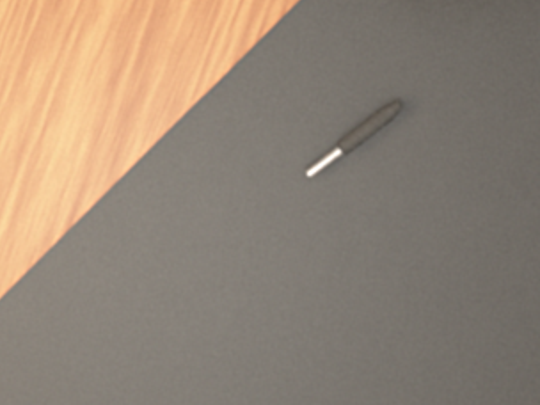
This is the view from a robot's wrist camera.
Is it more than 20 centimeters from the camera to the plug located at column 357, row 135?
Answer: Yes
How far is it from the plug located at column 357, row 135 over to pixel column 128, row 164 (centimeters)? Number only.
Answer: 9.7
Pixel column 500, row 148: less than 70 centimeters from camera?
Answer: Yes
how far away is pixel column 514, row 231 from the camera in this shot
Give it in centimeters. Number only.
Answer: 41.1
